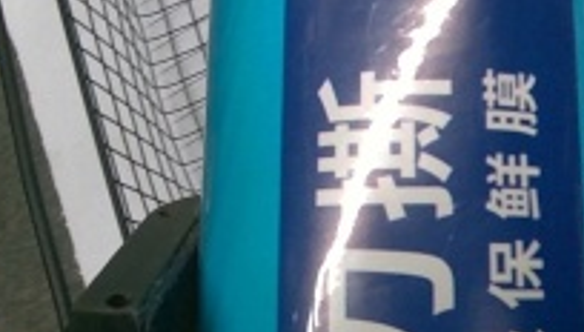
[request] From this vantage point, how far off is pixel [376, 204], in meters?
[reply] Pixel [376, 204] sits about 0.066 m away.
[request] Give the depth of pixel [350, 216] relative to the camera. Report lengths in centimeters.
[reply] It's 6.7 cm away.
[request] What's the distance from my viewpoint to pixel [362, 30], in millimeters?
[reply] It's roughly 70 mm from the lens.
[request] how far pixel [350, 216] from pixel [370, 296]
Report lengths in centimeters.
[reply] They're about 0.9 cm apart.
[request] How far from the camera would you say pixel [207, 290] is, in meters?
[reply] Roughly 0.077 m.
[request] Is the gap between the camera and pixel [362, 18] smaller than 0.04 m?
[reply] No.
